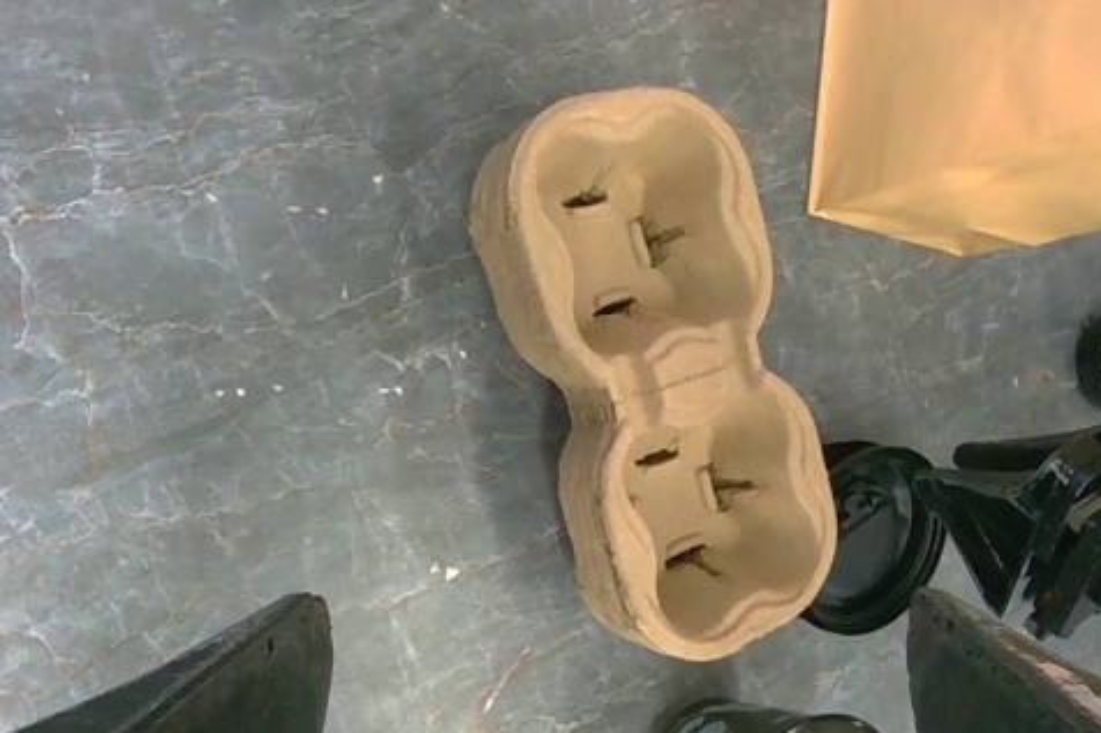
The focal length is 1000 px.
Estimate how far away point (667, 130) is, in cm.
38.1
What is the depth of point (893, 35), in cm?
45.8
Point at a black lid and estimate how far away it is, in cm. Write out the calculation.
Location: (887, 526)
Edge pixels: (867, 633), (890, 447)
Size in the image = √((890 - 867)² + (633 - 447)²) = 187 px
Physical size ≈ 9.2 cm
Depth = focal length × physical size / size in the image = 1000 × 9.2 / 187 = 49.2 cm
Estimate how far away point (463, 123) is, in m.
0.41
